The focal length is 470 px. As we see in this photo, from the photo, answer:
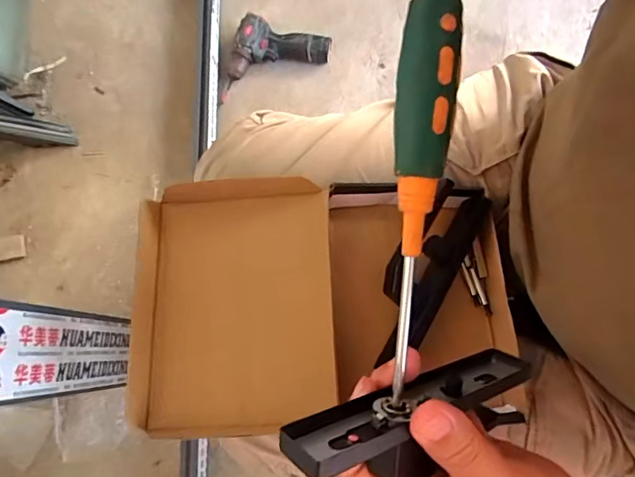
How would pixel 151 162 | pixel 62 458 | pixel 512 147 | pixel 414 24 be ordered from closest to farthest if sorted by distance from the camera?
pixel 414 24
pixel 512 147
pixel 62 458
pixel 151 162

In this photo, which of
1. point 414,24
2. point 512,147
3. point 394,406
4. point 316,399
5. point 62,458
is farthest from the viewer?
point 62,458

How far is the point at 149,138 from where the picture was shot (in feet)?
3.308

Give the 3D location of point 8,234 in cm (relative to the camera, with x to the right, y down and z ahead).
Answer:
(-64.1, -0.9, 97.1)

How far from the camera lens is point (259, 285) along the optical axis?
390 millimetres

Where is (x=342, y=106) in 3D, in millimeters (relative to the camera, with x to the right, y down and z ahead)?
(54, -291, 1030)

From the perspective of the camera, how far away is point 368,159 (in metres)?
0.435

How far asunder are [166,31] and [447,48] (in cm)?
97.8

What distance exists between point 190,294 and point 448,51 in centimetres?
27.0

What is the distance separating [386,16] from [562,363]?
89.0 cm

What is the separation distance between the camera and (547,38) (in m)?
1.046

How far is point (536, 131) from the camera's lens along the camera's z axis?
42.5 cm

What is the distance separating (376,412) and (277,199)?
0.209 metres

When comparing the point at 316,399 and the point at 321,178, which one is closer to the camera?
the point at 316,399

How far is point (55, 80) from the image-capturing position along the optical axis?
1049 millimetres

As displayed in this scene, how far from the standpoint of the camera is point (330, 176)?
429 mm

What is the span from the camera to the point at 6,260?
0.956m

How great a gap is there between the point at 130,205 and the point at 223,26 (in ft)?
1.461

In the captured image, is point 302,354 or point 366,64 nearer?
point 302,354

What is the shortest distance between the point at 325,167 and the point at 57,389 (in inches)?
12.03

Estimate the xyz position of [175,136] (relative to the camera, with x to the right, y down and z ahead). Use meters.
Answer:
(-0.310, -0.224, 1.023)

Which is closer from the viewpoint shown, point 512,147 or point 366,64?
point 512,147

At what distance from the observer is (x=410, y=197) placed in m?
0.226
